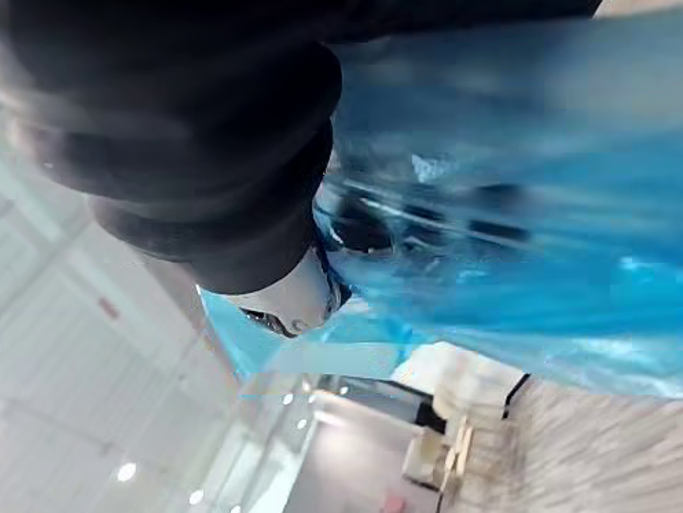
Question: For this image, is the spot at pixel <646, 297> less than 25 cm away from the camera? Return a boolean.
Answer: true

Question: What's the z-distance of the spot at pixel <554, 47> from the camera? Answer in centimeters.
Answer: about 16.0 cm

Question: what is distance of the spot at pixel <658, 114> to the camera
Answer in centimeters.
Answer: about 15.9 cm

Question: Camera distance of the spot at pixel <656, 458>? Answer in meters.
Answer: about 1.405 m

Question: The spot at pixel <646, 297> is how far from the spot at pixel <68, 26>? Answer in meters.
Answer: about 0.245 m

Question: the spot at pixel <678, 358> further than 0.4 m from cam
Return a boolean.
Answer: false

